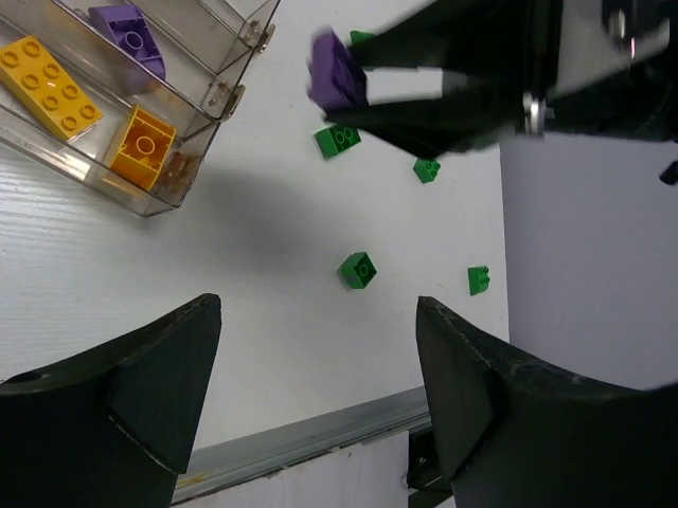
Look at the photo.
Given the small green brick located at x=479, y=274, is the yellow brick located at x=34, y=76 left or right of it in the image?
left

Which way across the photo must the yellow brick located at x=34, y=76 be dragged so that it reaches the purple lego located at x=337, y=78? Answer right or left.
right

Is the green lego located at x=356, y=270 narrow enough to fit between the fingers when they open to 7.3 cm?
yes

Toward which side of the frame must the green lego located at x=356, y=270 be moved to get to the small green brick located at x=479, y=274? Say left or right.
right

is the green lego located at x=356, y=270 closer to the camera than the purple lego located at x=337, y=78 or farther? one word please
farther

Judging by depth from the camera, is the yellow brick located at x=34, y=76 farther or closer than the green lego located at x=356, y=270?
closer

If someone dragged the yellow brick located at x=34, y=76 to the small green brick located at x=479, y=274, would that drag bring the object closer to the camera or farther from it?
farther

